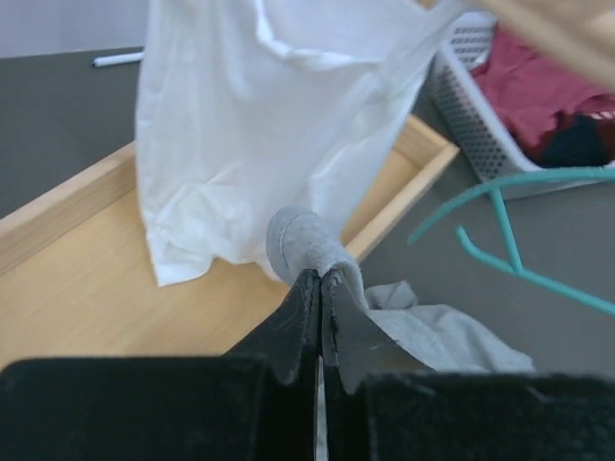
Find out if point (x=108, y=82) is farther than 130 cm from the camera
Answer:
Nope.
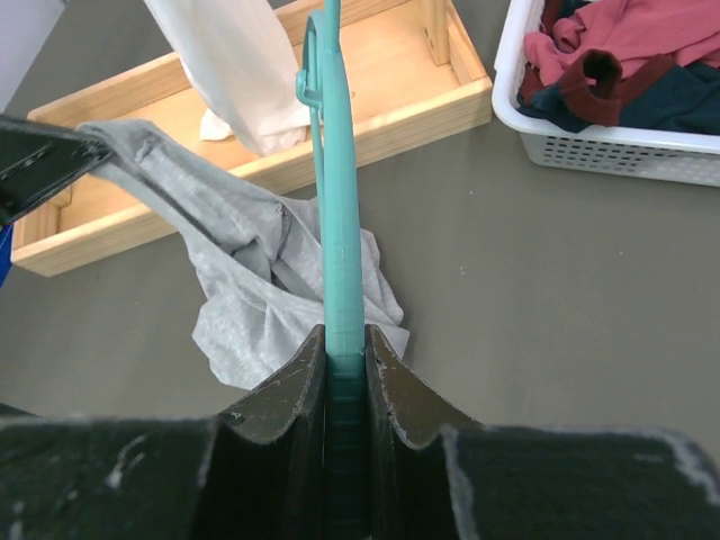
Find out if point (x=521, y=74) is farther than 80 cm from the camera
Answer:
Nope.
